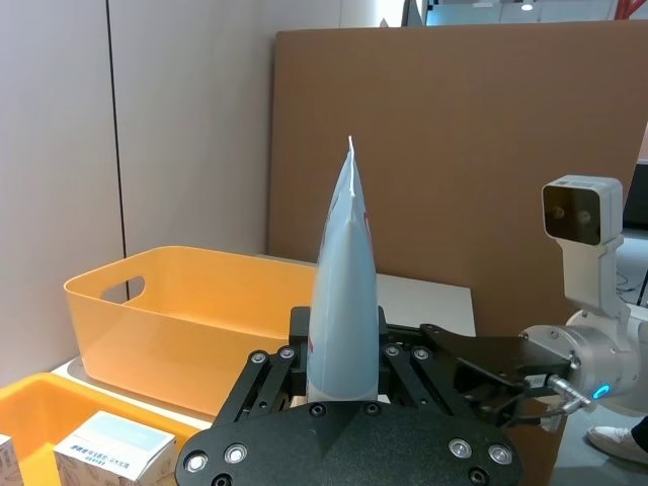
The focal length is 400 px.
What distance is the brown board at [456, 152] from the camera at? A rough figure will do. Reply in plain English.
It's roughly 793 mm from the lens.
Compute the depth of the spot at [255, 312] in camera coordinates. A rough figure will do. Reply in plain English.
Maybe 590 mm.
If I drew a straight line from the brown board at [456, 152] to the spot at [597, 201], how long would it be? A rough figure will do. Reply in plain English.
Looks like 571 mm.
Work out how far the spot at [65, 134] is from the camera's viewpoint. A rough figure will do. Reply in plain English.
451 mm, roughly.
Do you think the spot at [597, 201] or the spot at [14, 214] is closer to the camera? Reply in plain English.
The nearer one is the spot at [597, 201].
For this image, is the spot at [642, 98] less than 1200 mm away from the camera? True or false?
True
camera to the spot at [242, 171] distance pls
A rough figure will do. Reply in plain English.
851 mm.
